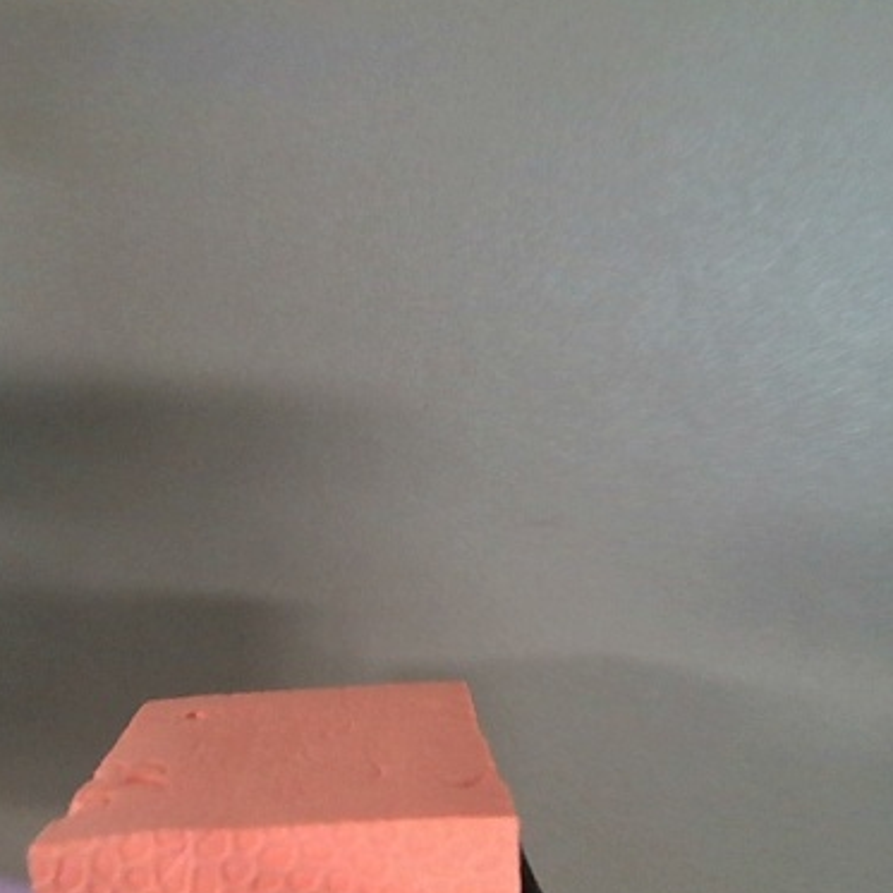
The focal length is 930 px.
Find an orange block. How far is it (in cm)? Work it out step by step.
Pixel: (278, 884)
Edges: (32, 879), (518, 879)
Span in pixels = 518 − 32 = 486 px
Physical span ≈ 5.8 cm
Depth = focal length × physical span / span in pixels = 930 × 5.8 / 486 = 11.1 cm
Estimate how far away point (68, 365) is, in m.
0.248
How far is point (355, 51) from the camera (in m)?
0.227
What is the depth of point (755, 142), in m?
0.221
